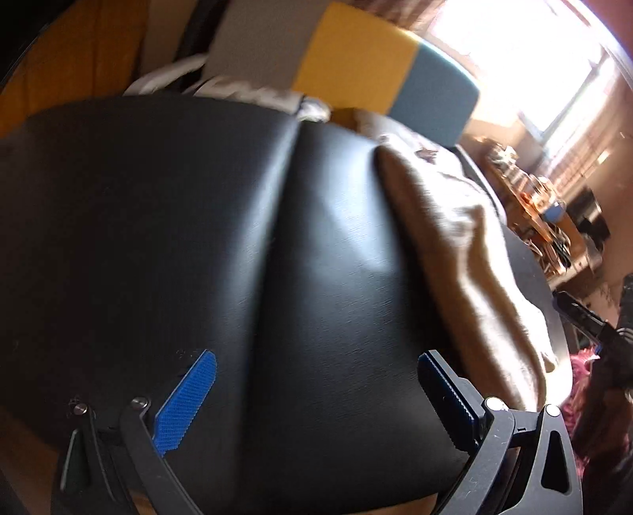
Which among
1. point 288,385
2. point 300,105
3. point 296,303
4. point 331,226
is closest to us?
point 288,385

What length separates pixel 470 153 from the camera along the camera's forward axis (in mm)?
1111

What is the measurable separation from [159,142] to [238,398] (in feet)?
1.114

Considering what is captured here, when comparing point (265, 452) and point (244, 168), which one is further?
point (244, 168)

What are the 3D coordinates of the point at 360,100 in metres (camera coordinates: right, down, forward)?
(0.176, -0.684, 0.745)

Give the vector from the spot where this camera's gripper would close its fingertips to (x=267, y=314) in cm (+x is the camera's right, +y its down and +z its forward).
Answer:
(-3.9, -0.4, 6.2)

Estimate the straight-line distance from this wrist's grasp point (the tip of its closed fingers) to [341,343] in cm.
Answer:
7.7

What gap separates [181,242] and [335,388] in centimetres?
18.5

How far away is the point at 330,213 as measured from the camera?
27.7 cm

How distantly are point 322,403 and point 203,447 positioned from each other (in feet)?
0.317

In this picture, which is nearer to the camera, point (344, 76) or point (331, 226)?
point (331, 226)

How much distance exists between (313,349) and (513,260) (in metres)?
0.607

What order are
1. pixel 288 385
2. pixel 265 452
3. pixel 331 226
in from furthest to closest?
pixel 331 226
pixel 288 385
pixel 265 452

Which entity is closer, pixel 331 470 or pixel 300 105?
pixel 331 470

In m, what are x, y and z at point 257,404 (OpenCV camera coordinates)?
(-0.042, 0.091, 0.154)

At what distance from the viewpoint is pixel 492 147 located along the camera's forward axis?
3.275 feet

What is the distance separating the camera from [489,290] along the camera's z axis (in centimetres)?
21.4

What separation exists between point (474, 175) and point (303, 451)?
3.433 feet

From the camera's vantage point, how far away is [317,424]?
159 mm

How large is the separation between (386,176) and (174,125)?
35.1cm

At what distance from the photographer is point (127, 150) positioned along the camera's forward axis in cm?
22.5

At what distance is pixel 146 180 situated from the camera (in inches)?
8.37

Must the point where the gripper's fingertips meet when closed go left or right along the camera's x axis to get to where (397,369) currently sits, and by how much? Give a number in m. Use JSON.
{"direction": "right", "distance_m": 0.077}

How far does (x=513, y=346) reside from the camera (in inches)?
7.51

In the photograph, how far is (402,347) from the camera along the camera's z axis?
0.727 ft

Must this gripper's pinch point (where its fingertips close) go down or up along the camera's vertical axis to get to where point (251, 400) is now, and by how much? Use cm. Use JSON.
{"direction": "down", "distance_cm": 5.4}

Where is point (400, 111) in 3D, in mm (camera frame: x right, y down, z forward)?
(347, -668, 767)
